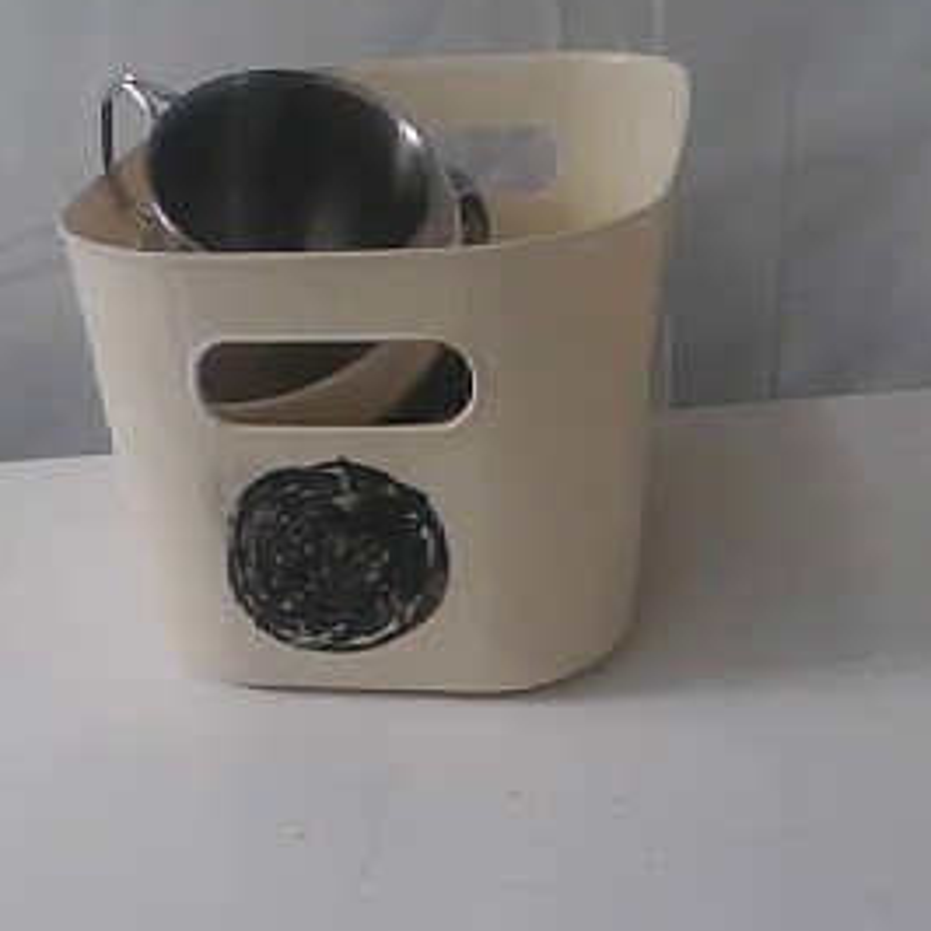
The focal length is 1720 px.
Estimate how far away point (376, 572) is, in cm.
50.1
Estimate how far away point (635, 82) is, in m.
0.620
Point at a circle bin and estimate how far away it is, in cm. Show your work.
Location: (453, 554)
Edges: (96, 372), (649, 372)
Apparent size = 649 - 96 = 553 px
Actual size ≈ 15.7 cm
Depth = focal length × actual size / apparent size = 1720 × 15.7 / 553 = 48.8 cm
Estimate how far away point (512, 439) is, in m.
0.469
